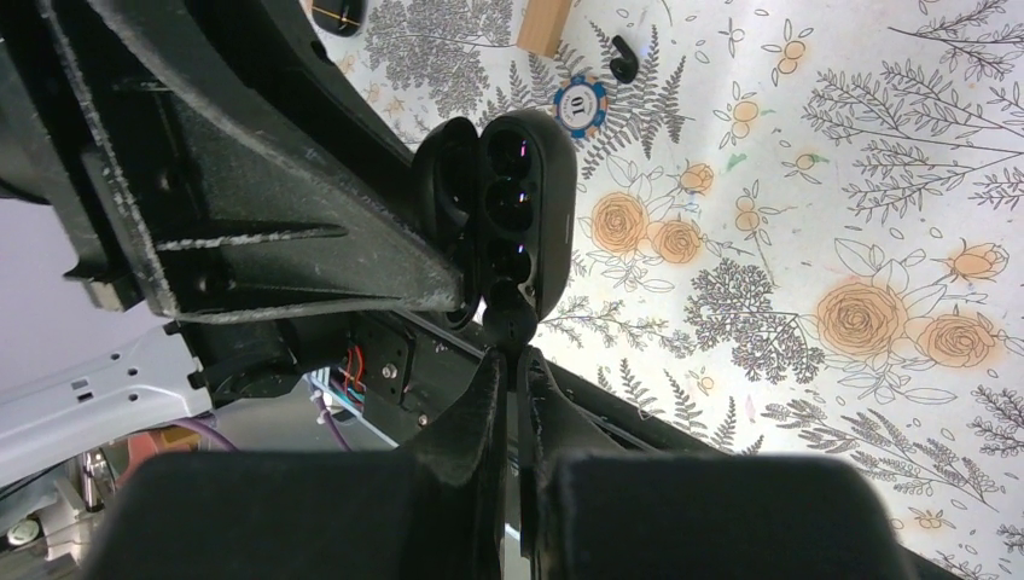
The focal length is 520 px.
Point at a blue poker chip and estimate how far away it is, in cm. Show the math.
Pixel: (581, 97)
Endpoints: (563, 83), (600, 125)
Apparent span = sqrt((600 - 563)^2 + (125 - 83)^2) = 56 px
Physical span ≈ 3.9 cm
Depth = focal length * physical span / apparent span = 520 * 3.9 / 56 = 36.2 cm
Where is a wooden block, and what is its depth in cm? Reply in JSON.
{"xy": [539, 35], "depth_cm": 34.3}
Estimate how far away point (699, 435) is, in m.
0.335
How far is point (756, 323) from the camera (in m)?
0.305
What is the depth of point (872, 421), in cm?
27.9
